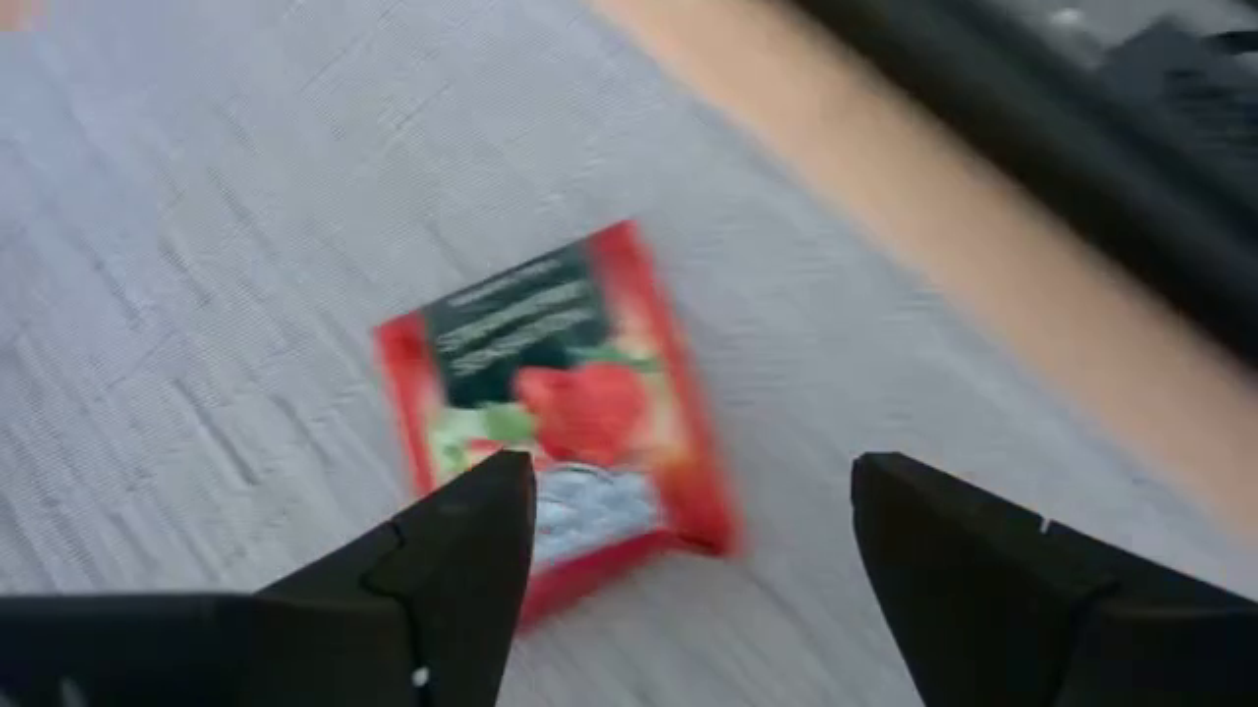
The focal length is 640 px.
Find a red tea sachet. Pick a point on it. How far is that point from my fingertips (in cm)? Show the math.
Where the fingertips would meet: at (694, 466), depth ≈ 10.9 cm
Red tea sachet: at (557, 417), depth ≈ 13.1 cm
Forward = object depth - fingertip depth = 13.1 - 10.9 = 2.2 cm
Right of the fingertips ≈ -2.6 cm
Down from the fingertips ≈ -0.6 cm
Straight-line distance = √(forward² + right² + down²) = √(2.2² + (-2.6)² + (-0.6)²) = 3.5 cm
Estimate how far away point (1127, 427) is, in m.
0.120
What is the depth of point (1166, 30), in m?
0.127
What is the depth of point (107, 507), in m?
0.146
